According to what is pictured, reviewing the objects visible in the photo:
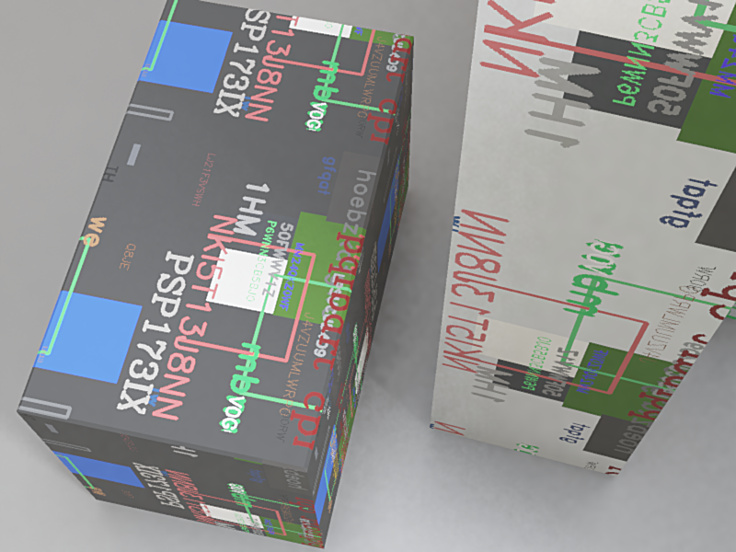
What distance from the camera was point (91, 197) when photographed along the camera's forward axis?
1.172ft

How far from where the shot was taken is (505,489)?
0.315 m

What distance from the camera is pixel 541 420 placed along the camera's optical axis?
0.960 ft

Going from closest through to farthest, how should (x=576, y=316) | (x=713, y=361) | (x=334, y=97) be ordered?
(x=576, y=316)
(x=334, y=97)
(x=713, y=361)

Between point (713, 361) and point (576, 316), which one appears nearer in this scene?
point (576, 316)

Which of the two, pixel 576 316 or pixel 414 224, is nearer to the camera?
pixel 576 316

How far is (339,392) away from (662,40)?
0.144 meters

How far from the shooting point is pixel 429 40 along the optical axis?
381 mm

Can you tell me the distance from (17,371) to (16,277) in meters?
0.031

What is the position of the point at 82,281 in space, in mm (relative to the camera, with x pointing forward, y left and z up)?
(259, 65, -1)

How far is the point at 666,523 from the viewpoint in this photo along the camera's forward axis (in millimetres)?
311

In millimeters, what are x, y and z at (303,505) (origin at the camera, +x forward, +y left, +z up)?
(268, 15, -54)

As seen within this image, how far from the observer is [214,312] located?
255mm

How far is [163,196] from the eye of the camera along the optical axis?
26.8 centimetres

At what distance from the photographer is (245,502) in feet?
0.913

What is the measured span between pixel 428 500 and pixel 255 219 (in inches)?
3.92

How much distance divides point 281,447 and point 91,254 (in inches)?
2.54

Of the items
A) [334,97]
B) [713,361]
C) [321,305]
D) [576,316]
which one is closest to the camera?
[576,316]

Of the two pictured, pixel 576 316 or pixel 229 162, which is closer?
pixel 576 316

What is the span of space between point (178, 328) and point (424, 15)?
0.581 feet

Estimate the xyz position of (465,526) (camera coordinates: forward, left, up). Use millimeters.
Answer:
(311, -27, -69)

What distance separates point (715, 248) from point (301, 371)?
0.095 meters

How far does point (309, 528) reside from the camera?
0.289 meters
